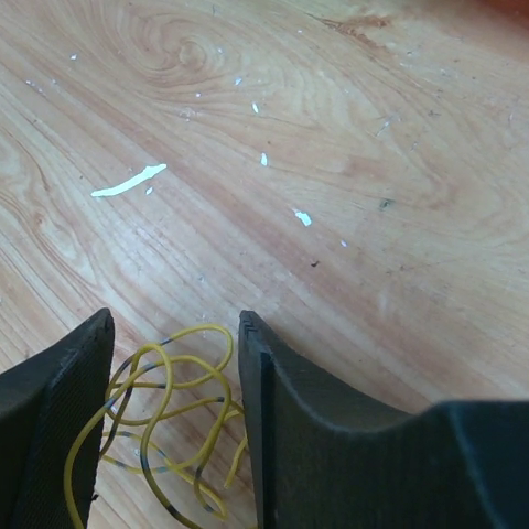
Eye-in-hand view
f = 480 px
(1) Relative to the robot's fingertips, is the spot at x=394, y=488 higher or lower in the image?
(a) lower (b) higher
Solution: (a)
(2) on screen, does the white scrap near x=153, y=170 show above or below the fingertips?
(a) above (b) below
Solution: (a)
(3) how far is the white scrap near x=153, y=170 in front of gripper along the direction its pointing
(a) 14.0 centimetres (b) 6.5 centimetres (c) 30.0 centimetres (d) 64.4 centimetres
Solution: (b)
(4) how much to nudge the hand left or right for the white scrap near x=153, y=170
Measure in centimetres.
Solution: 1.1 centimetres to the left.
